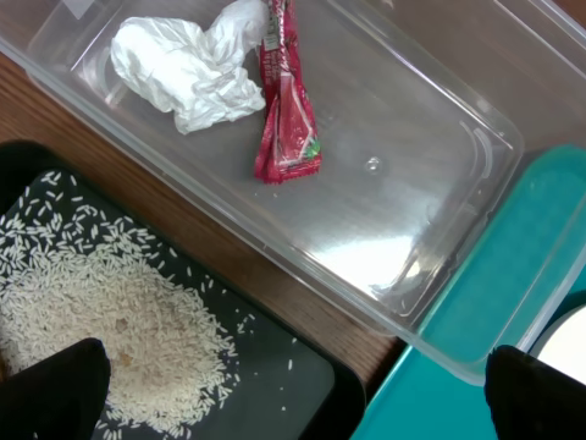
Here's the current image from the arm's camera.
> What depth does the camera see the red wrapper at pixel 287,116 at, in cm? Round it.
24 centimetres
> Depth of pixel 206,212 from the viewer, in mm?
277 millimetres
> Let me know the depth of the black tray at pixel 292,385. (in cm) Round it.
28 centimetres
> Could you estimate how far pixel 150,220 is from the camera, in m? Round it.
0.27 metres
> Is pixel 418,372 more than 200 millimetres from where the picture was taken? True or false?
True
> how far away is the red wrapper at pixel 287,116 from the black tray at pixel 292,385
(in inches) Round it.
7 inches
